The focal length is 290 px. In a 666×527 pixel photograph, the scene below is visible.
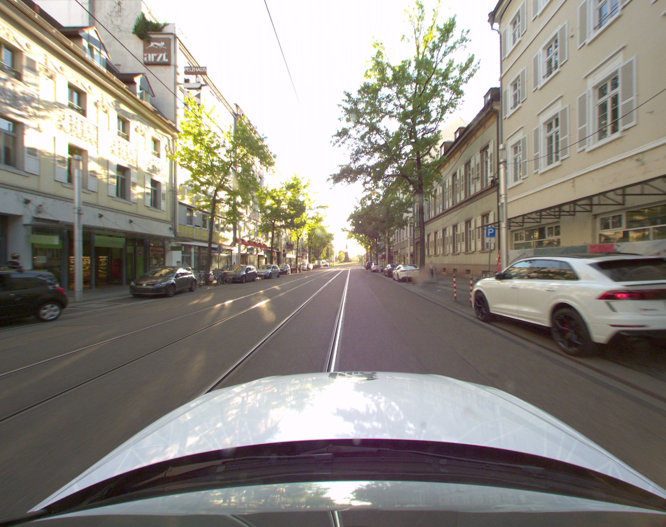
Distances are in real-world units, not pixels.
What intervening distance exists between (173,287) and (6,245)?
20.9 ft

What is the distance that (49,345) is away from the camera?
232 inches

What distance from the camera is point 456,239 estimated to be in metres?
25.4

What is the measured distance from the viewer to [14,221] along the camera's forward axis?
13.2 m

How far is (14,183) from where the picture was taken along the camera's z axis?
42.2 feet

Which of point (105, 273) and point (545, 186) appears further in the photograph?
point (105, 273)

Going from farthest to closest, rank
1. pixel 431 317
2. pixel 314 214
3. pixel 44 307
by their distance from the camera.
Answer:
1. pixel 314 214
2. pixel 44 307
3. pixel 431 317

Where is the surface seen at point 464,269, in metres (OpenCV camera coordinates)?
(10.54, 0.49, 22.85)

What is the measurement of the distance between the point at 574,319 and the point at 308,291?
12.3m

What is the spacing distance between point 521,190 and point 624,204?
20.2ft

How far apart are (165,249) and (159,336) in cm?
1879

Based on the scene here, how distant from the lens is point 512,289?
632cm

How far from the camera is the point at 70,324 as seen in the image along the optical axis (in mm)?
8049

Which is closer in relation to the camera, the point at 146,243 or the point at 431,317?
the point at 431,317

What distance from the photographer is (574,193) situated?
37.2ft

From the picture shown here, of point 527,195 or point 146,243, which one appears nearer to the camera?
point 527,195

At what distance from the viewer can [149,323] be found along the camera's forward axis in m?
7.81

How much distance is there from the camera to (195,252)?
1101 inches

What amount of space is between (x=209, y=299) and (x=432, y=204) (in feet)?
73.3

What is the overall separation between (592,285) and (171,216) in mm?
25519

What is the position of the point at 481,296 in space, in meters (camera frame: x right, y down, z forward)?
(4.06, 0.90, 7.77)

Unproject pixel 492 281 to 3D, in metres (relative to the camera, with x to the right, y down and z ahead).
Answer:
(4.07, 0.44, 7.24)

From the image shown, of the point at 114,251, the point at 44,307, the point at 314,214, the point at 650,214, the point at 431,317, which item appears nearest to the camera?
the point at 431,317
